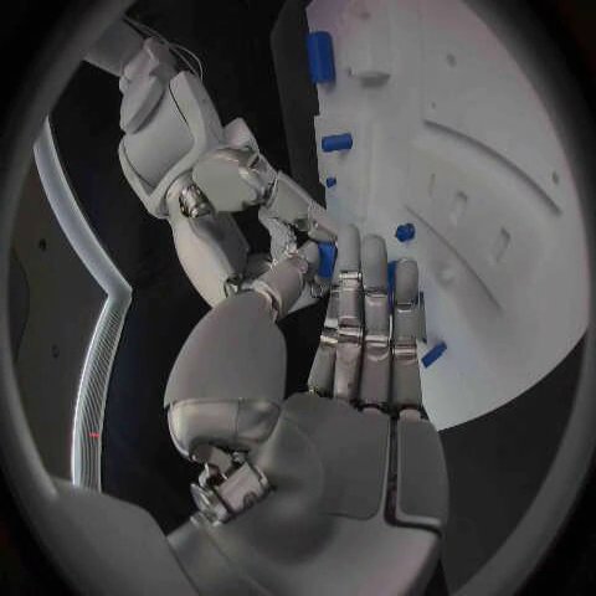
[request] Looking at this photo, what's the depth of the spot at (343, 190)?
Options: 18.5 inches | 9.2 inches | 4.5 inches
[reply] 9.2 inches
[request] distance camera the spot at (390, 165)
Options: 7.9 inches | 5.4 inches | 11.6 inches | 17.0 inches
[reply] 5.4 inches
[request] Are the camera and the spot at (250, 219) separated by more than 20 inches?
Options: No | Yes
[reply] Yes
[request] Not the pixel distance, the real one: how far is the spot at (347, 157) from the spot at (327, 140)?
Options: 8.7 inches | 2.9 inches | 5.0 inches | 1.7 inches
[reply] 1.7 inches
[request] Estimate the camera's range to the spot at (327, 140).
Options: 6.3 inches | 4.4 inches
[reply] 6.3 inches
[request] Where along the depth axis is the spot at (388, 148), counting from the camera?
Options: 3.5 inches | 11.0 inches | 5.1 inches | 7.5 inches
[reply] 5.1 inches
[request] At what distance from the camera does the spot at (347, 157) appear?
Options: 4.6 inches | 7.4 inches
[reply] 7.4 inches
